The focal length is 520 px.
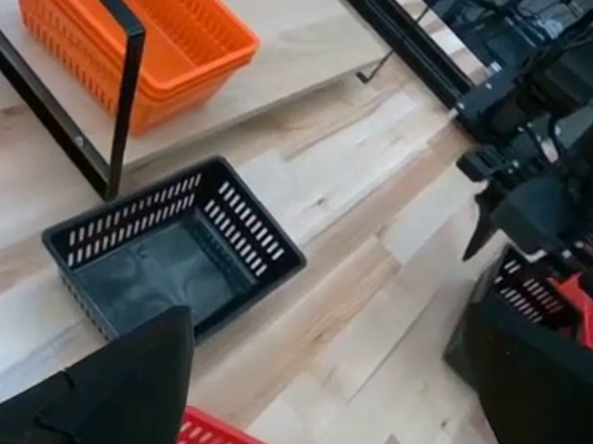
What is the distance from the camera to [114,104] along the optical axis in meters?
0.363

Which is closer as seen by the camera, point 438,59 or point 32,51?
point 32,51

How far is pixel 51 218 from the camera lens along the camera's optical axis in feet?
1.227

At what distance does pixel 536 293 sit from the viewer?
560 mm

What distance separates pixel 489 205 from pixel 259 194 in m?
0.213

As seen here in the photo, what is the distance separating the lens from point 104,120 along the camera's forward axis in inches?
14.89

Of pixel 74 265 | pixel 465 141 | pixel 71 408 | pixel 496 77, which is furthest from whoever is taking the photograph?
pixel 496 77

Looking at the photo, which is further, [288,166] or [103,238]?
[288,166]

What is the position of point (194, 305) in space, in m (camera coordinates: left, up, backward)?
(0.078, -0.064, -0.392)

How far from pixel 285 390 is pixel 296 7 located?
1.402 feet

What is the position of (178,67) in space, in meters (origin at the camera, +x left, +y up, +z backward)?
(0.098, 0.128, -0.430)

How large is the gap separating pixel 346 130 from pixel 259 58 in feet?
0.460

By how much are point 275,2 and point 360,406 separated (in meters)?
0.433

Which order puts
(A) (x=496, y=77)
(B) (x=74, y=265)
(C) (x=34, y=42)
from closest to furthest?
(B) (x=74, y=265), (C) (x=34, y=42), (A) (x=496, y=77)

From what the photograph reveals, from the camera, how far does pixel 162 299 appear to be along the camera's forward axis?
15.03 inches

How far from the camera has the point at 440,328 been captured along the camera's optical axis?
0.512 metres

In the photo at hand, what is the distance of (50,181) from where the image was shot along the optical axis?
38.8 centimetres

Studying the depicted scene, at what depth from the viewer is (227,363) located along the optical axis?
1.255ft

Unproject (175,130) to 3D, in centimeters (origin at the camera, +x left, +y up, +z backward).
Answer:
(9.6, 7.2, -40.9)

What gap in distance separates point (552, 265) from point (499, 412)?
15.92 inches

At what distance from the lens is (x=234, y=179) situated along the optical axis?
405 millimetres

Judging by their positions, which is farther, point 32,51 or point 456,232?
point 456,232

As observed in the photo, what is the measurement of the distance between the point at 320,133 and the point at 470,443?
0.343 metres
